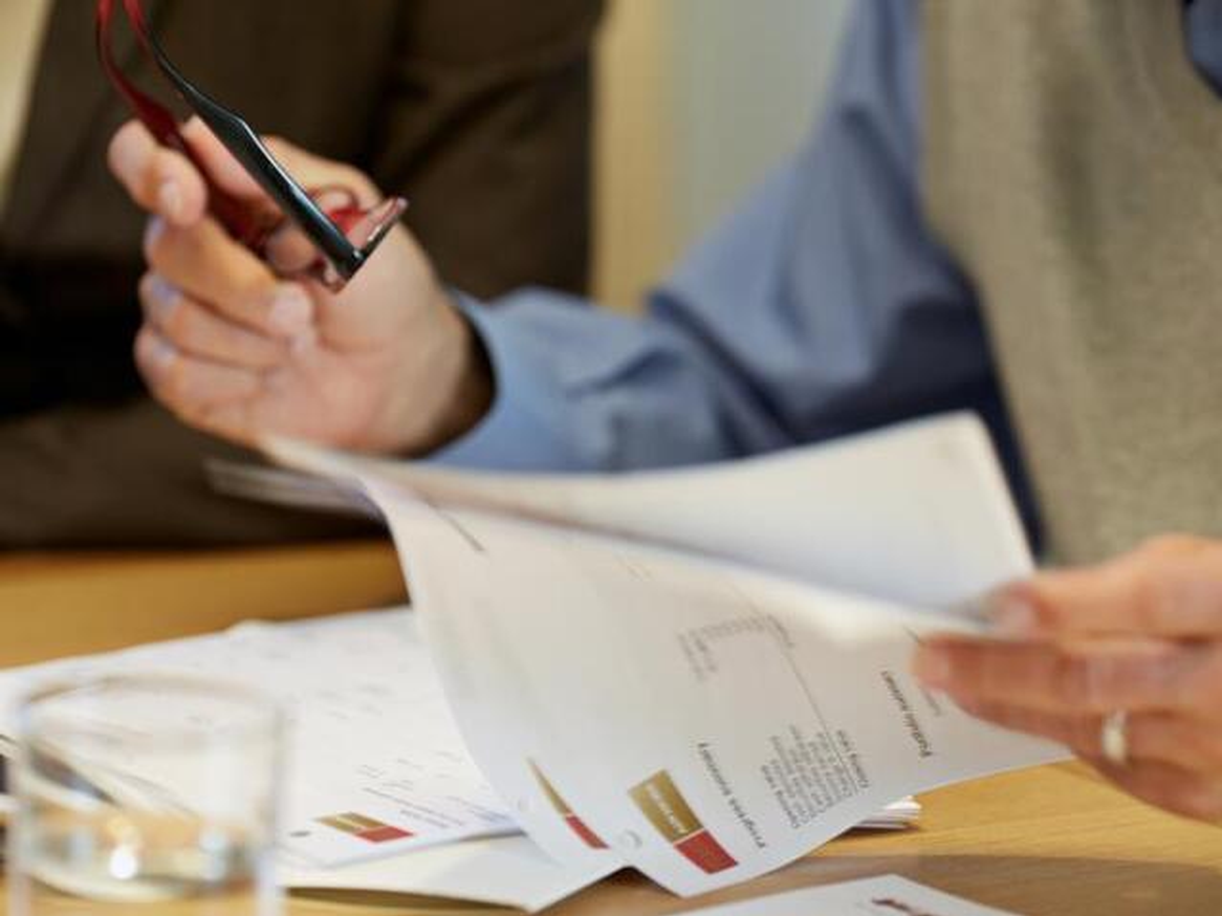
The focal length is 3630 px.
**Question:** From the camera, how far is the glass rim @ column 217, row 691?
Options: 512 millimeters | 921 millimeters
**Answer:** 921 millimeters

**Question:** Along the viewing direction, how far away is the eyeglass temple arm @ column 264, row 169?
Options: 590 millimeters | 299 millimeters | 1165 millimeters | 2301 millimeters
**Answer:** 1165 millimeters

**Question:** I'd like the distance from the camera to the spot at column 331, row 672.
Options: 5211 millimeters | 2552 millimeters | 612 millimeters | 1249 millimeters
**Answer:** 1249 millimeters

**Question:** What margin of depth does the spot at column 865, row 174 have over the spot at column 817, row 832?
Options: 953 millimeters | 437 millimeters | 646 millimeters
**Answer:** 646 millimeters

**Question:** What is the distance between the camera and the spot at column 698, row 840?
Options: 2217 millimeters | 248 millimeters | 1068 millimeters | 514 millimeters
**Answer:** 1068 millimeters

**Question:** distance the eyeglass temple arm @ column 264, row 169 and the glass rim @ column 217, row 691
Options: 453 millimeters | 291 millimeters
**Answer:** 291 millimeters

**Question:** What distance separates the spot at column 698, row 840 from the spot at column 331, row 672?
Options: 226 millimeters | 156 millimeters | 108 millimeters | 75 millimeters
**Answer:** 226 millimeters

